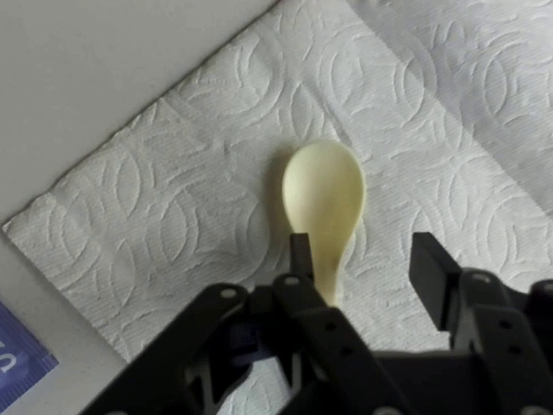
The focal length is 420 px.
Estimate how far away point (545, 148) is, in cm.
20.6
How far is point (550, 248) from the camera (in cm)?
20.2
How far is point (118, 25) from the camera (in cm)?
18.6
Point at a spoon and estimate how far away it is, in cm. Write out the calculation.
Position in the image: (325, 184)
Endpoints: (283, 211), (355, 229)
Span in pixels = √((355 − 283)² + (229 − 211)²) = 74 px
Actual span ≈ 3.2 cm
Depth = focal length × actual span ÷ span in pixels = 420 × 3.2 ÷ 74 = 18.2 cm
